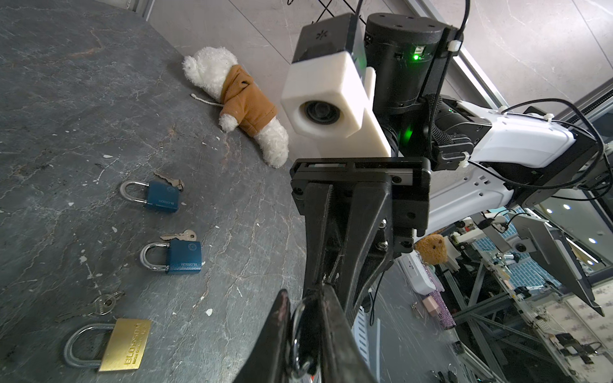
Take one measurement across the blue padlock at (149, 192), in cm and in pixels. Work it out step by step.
True size ≈ 3.5 cm
Edges: (147, 207), (152, 181)
Size in the image = sqrt((152 - 147)^2 + (207 - 181)^2) = 26 px
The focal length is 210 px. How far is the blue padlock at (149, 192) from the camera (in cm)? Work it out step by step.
Depth = focal length * true size / size in the image = 210 * 3.5 / 26 = 28.3 cm
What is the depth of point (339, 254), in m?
0.12
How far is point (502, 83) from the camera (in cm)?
54.0
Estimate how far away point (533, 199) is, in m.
0.34
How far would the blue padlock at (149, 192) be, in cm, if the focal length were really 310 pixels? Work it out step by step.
Depth = focal length * true size / size in the image = 310 * 3.5 / 26 = 41.7 cm
